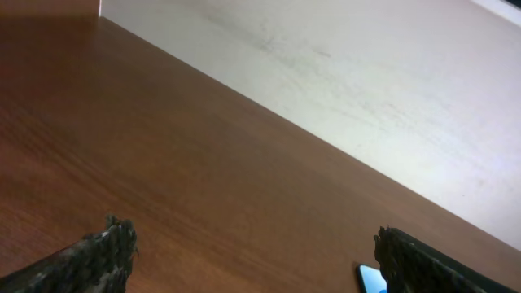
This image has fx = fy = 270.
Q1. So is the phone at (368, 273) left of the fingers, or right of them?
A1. Right

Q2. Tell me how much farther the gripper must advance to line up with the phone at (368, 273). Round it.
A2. 0.16 m

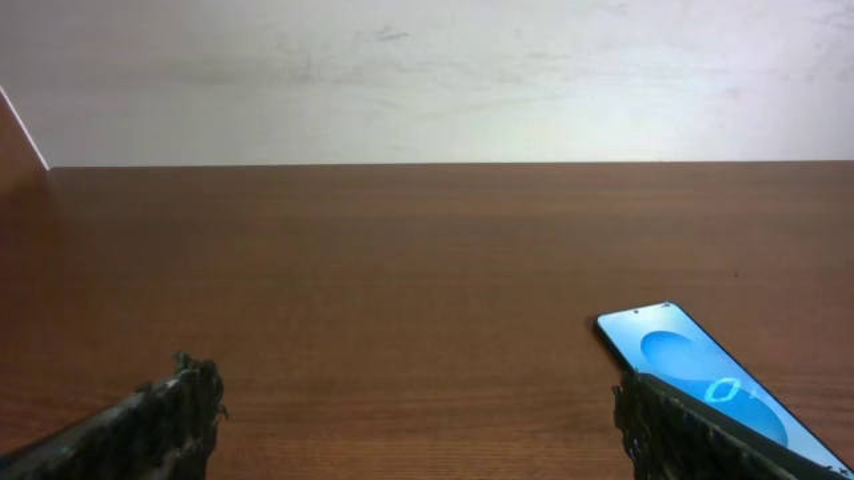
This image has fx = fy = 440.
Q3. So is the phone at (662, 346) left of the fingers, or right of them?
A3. Right

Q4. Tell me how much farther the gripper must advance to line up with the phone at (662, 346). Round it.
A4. 0.18 m

